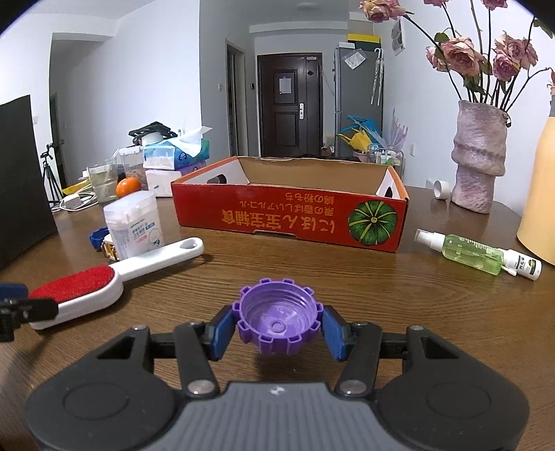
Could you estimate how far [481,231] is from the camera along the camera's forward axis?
361 millimetres

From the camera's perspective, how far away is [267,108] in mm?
4256

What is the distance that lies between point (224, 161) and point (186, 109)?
2543mm

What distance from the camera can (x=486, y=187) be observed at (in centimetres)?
41.5

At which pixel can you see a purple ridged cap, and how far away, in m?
(277, 320), 0.145 m

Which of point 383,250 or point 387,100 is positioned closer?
point 383,250

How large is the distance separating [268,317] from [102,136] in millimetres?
3822

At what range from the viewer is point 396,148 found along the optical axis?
6.630ft

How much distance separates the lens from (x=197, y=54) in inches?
82.81

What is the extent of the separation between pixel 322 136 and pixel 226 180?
173.90 inches

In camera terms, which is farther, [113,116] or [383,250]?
[113,116]

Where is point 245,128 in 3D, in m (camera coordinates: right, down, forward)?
(-0.519, -1.957, 3.801)

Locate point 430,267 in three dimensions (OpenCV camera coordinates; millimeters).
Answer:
(185, 20, 275)

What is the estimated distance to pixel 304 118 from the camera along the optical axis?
425.4cm

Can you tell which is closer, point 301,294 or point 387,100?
point 301,294

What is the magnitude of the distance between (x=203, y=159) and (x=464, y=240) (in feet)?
1.843

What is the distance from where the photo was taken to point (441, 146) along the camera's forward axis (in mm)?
1131

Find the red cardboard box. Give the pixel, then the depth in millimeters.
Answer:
(291,222), 328 millimeters

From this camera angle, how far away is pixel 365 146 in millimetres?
2329
